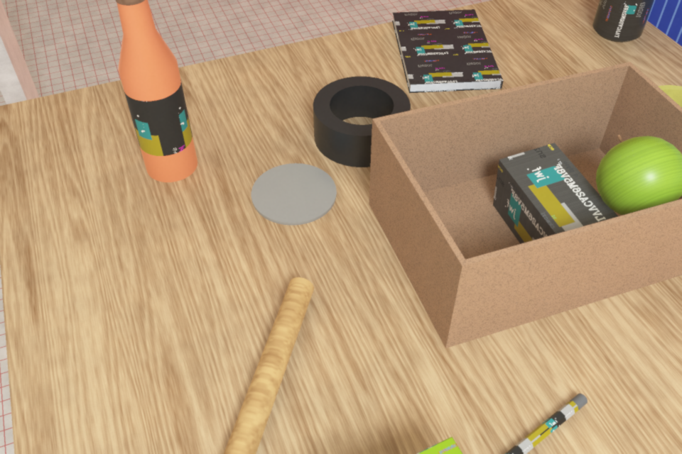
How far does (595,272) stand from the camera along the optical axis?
63.1 cm

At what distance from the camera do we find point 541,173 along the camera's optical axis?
27.20 inches

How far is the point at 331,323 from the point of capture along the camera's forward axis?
2.152 feet

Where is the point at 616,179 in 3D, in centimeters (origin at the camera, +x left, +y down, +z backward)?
(-25.0, -4.3, -62.2)

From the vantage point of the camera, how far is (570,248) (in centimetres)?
58.5

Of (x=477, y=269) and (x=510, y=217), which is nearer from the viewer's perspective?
(x=477, y=269)

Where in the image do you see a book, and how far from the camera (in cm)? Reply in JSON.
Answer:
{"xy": [445, 52], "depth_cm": 94.6}

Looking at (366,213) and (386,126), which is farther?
(366,213)

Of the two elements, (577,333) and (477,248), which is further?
(477,248)

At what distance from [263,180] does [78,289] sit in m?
0.23

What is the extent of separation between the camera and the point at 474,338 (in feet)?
2.11

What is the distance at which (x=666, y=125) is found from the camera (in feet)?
2.32

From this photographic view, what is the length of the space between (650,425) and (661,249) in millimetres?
164

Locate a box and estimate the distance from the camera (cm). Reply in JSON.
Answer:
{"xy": [545, 195], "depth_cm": 67.1}

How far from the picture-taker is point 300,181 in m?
0.78

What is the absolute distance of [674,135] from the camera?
2.298 ft

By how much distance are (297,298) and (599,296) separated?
294 millimetres

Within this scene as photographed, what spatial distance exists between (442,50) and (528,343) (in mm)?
473

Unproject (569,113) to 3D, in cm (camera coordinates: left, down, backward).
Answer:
(-25.4, -12.7, -76.2)
